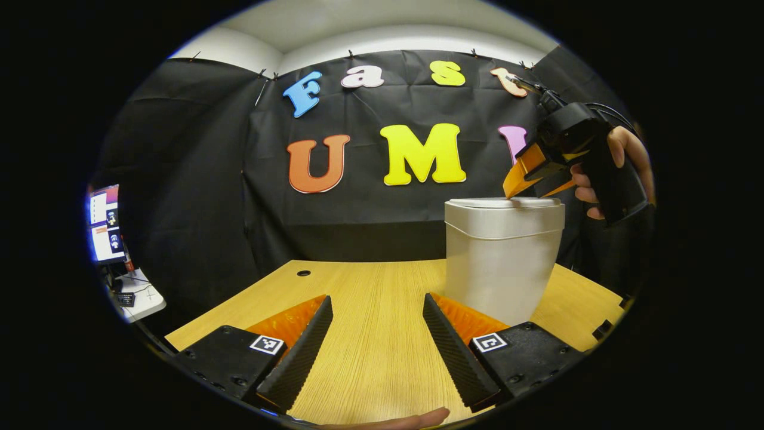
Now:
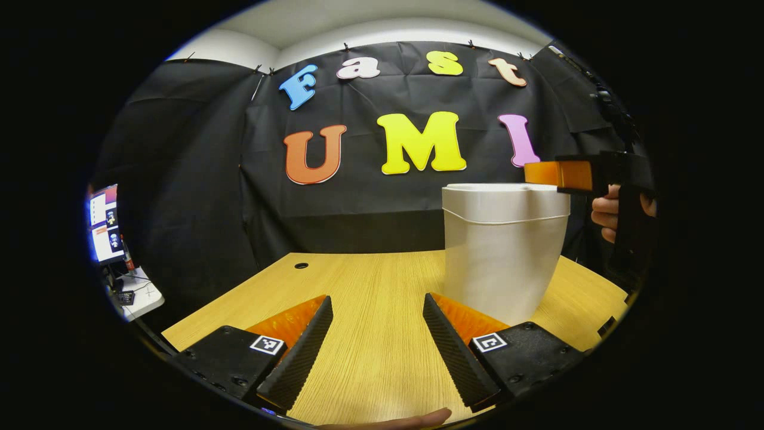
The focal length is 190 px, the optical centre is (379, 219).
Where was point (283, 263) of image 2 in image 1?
[285, 270]
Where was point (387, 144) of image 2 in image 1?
[389, 155]
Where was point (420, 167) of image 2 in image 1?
[421, 179]
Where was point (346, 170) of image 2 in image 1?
[349, 180]
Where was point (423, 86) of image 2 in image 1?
[426, 97]
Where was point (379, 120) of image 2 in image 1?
[382, 131]
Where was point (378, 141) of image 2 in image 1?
[380, 151]
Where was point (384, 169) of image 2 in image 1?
[386, 180]
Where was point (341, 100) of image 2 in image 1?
[344, 109]
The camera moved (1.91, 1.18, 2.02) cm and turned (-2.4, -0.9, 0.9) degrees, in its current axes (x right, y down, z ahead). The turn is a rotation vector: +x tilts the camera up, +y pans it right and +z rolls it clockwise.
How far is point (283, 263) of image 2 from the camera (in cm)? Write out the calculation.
Same point in image 1: (285, 270)
Lens distortion: too large to triangulate
Depth ≈ 67.4 cm
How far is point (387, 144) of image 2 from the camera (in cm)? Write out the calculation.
Same point in image 1: (389, 155)
Lens distortion: too large to triangulate
Depth ≈ 78.3 cm
